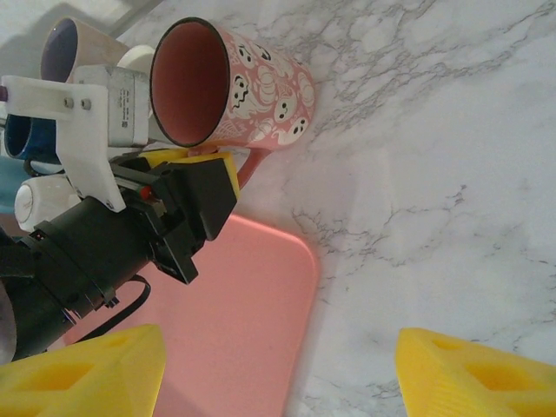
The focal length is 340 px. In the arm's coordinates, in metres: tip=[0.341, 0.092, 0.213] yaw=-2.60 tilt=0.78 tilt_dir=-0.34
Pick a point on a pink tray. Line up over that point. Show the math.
Pink tray: at (234, 321)
Going straight down, the gripper lands at: (421, 290)
Error right in the image ≈ -0.180 m
Error up in the image ≈ -0.039 m
Image right, in the arm's axes = (cos(yaw), sin(yaw)) = (cos(-2.60), sin(-2.60)) = (-0.857, -0.516)
Image up, in the arm's axes = (-sin(yaw), cos(yaw)) = (0.516, -0.857)
Move = error right * image right + error up * image up = -0.180 * (-0.857, -0.516) + (-0.039) * (0.516, -0.857) = (0.134, 0.126) m
Target = tip + move = (0.341, 0.092) + (0.134, 0.126) = (0.475, 0.218) m
Length of the move = sqrt(0.134^2 + 0.126^2) = 0.184 m
Lined up before moving (within 0.02 m)? 0.184 >= 0.02, so no
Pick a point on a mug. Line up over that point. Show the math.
Mug: at (261, 83)
Going straight down, the gripper lands at: (421, 290)
Error right in the image ≈ -0.081 m
Error up in the image ≈ 0.147 m
Image right, in the arm's axes = (cos(yaw), sin(yaw)) = (cos(-2.60), sin(-2.60)) = (-0.857, -0.516)
Image up, in the arm's axes = (-sin(yaw), cos(yaw)) = (0.516, -0.857)
Move = error right * image right + error up * image up = -0.081 * (-0.857, -0.516) + 0.147 * (0.516, -0.857) = (0.145, -0.084) m
Target = tip + move = (0.341, 0.092) + (0.145, -0.084) = (0.486, 0.008) m
Length of the move = sqrt(0.145^2 + (-0.084)^2) = 0.168 m
Lined up before moving (within 0.02 m)? 0.168 >= 0.02, so no
